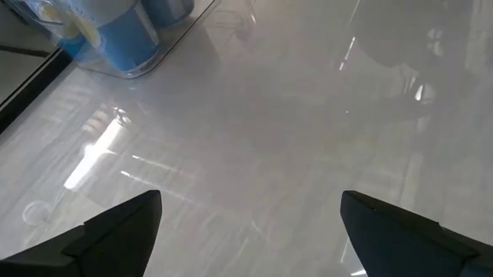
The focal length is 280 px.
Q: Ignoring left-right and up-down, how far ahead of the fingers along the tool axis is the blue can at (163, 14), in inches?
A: around 9 in
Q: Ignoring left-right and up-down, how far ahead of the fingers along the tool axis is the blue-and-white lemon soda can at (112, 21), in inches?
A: around 7 in
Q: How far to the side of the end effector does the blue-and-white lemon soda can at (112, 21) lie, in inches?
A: left 5 in
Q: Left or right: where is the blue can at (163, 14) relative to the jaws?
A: left
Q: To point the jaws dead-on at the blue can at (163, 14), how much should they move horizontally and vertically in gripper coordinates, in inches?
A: left 3 in and up 4 in
